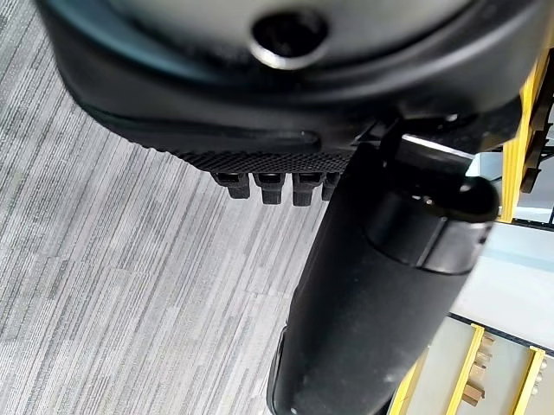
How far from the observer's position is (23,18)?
0.40 meters

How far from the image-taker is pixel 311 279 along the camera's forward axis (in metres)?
0.07

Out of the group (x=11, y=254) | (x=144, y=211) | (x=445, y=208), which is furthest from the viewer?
(x=144, y=211)

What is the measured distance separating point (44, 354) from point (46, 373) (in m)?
0.05

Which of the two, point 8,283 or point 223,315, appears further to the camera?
point 223,315

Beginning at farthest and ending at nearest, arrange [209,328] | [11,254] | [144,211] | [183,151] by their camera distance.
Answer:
[209,328]
[144,211]
[11,254]
[183,151]

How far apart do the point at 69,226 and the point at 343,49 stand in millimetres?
648

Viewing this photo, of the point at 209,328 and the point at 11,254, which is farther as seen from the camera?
the point at 209,328

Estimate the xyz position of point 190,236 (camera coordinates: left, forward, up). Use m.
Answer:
(0.274, 0.720, -0.050)

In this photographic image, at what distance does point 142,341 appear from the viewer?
2.276ft

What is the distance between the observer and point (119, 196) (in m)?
0.57

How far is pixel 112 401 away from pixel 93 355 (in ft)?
0.55

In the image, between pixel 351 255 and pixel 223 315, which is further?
pixel 223 315

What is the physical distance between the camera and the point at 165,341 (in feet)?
2.46

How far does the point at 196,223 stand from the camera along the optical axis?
0.73 meters

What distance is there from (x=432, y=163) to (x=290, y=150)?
3.4 cm

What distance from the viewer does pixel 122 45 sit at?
4.4cm

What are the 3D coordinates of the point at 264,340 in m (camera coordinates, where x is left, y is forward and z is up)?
(0.107, 1.109, -0.515)

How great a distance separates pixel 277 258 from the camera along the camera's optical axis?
40.75 inches

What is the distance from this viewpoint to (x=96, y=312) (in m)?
0.59

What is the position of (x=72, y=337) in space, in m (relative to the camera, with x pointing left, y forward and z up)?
(0.468, 0.561, -0.256)

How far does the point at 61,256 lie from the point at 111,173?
0.19m

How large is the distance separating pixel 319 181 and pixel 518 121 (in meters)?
0.11
